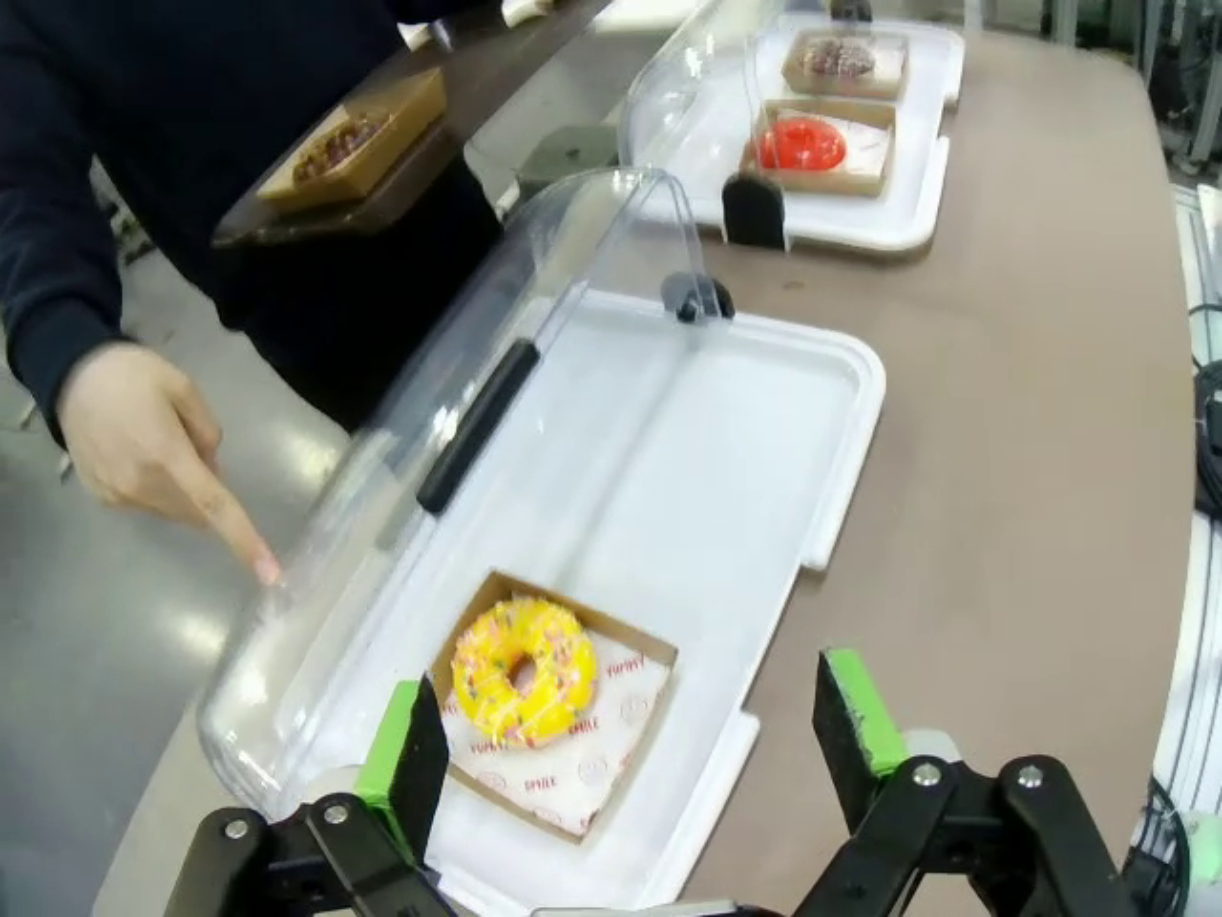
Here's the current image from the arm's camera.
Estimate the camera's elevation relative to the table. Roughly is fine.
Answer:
approx. 17 inches
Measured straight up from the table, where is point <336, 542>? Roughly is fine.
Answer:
approx. 7 inches
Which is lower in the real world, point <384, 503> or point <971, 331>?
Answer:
point <971, 331>
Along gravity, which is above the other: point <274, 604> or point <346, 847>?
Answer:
point <346, 847>
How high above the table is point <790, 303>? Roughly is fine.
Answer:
approx. 0 inches
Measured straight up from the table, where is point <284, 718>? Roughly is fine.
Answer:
approx. 7 inches
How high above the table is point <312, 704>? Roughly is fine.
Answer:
approx. 7 inches
